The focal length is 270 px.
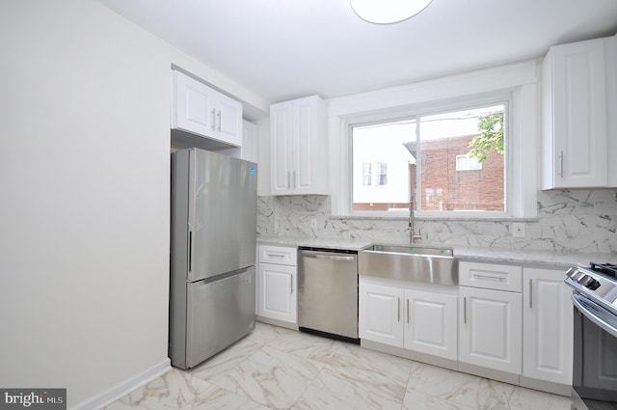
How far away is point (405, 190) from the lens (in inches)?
111

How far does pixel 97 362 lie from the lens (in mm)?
1579

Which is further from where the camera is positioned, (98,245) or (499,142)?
(499,142)

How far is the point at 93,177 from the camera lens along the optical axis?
1.58 m

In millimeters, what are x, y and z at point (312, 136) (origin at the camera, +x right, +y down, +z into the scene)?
(46, -723, 2828)

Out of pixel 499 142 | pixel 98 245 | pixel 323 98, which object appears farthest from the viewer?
pixel 323 98

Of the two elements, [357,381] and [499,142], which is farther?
[499,142]

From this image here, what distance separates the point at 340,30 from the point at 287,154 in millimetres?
1360

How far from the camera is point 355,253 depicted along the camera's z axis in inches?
92.8

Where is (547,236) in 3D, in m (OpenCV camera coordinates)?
(1.93, 0.26, 2.17)

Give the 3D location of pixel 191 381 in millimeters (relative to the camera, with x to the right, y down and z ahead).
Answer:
(-810, 1221, 1852)

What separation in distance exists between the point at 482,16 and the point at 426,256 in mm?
1623

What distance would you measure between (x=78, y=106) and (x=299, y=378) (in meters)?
2.21

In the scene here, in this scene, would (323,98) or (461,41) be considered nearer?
(461,41)

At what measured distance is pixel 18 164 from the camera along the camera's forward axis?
4.28ft

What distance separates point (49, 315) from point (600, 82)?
3660 mm

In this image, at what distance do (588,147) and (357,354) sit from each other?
2.28m

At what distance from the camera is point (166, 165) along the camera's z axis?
6.54 ft

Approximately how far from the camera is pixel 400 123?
2893mm

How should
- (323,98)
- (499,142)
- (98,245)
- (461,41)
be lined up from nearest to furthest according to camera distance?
1. (98,245)
2. (461,41)
3. (499,142)
4. (323,98)

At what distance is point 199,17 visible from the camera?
5.69ft

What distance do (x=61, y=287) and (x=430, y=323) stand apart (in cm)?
238

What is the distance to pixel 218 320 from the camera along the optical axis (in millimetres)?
2164
